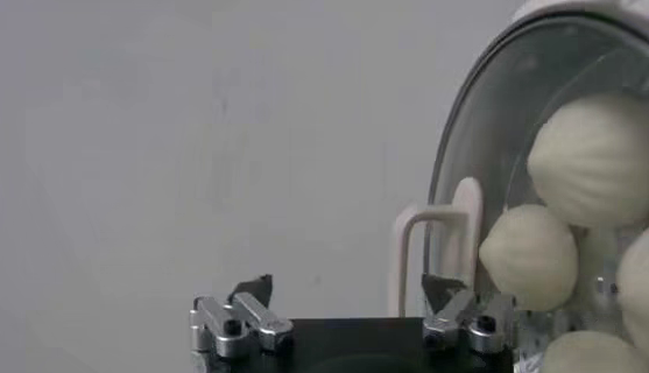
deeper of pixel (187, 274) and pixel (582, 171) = Pixel (187, 274)
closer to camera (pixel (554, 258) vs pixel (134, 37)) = Pixel (554, 258)
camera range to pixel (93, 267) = 51.6 centimetres
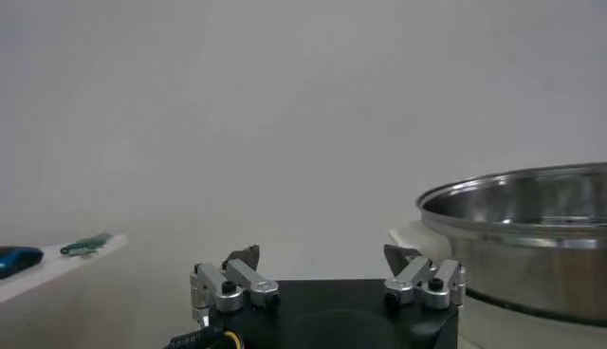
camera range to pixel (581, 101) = 60.0 centimetres
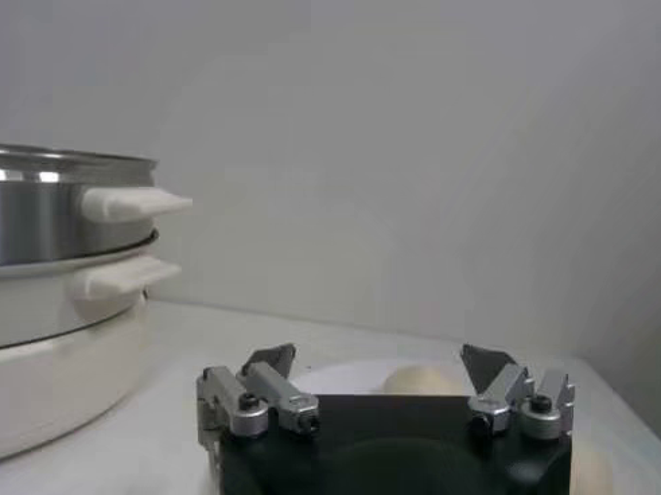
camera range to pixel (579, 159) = 55.6 centimetres
